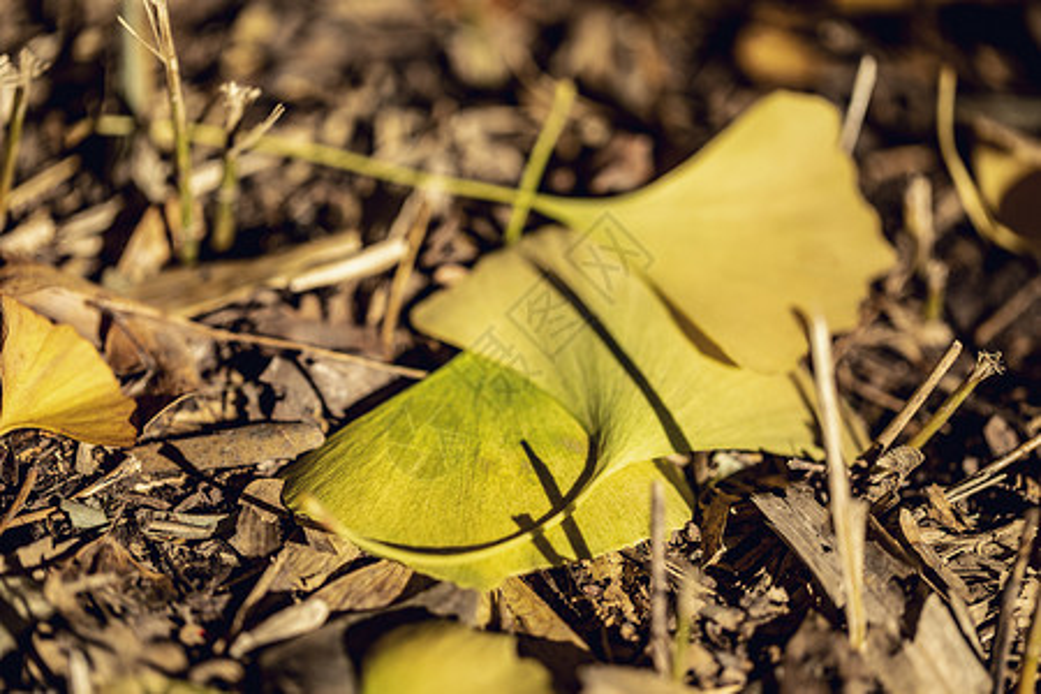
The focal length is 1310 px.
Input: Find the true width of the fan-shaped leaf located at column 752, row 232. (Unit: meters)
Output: 0.056 meters
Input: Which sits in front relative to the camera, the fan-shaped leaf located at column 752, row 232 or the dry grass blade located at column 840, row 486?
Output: the dry grass blade
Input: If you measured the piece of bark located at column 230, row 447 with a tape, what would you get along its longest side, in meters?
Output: 0.028 meters
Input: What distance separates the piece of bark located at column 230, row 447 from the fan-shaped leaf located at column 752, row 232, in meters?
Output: 0.092 meters
